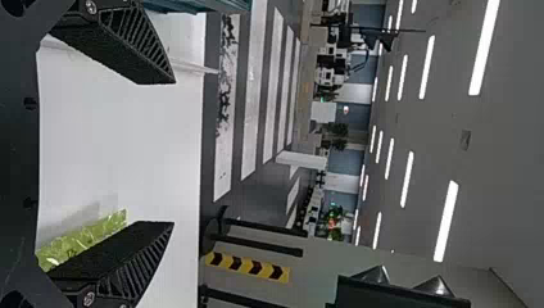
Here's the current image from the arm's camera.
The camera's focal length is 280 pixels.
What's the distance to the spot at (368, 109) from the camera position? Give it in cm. The spot at (368, 109) sits about 1358.3 cm away.
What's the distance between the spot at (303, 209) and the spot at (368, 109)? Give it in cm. Roughly 647.5 cm.
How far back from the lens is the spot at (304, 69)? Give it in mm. Roughly 6859 mm.
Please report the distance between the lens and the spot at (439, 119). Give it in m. 4.649 m.
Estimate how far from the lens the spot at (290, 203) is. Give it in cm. Looks like 766.1 cm.
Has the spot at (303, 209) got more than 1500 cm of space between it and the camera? No.
